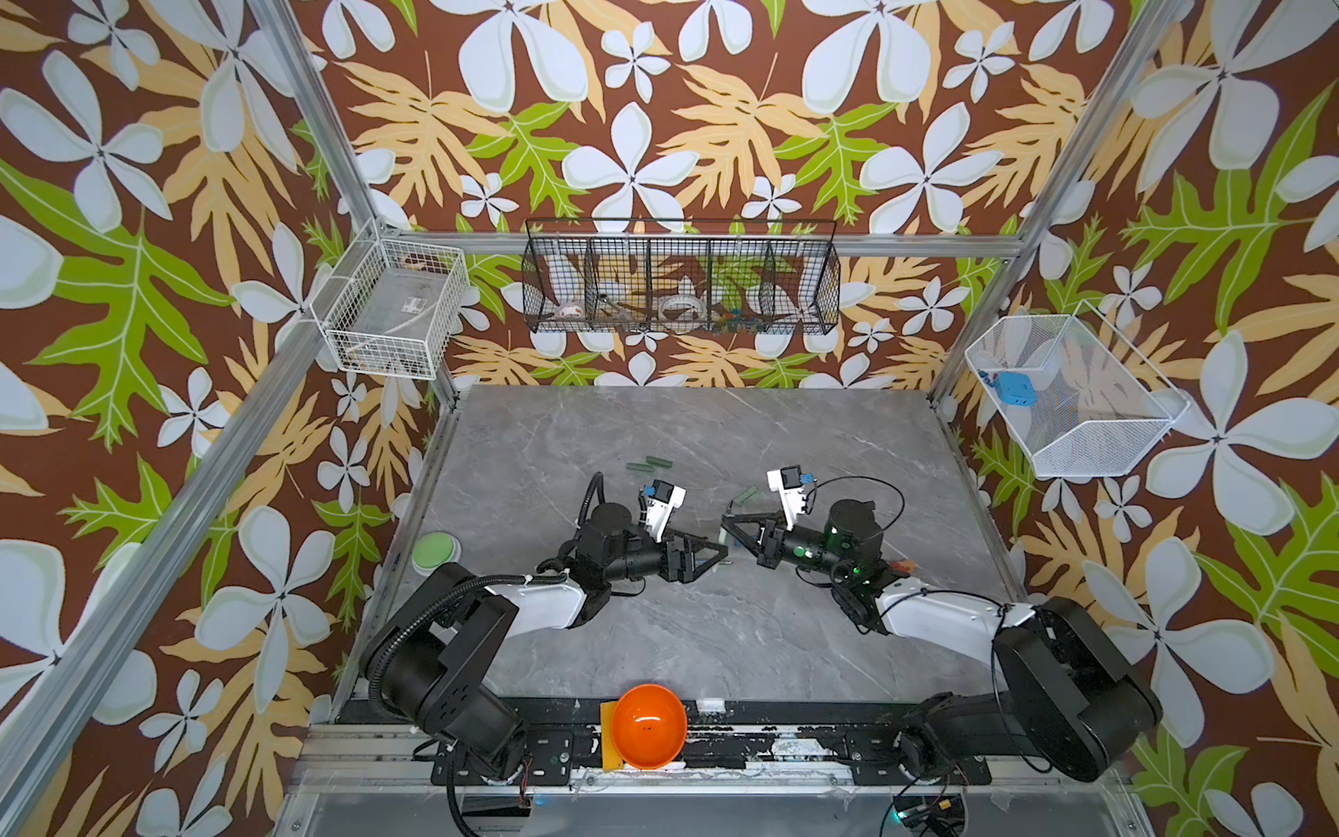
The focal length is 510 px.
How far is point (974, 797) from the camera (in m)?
0.726
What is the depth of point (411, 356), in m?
0.797
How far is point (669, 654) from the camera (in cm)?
85.5
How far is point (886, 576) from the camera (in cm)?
67.6
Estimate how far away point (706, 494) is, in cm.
105.9
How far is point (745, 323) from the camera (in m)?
0.964
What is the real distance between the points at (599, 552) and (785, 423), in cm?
64.0
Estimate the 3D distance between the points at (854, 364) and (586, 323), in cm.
65.2
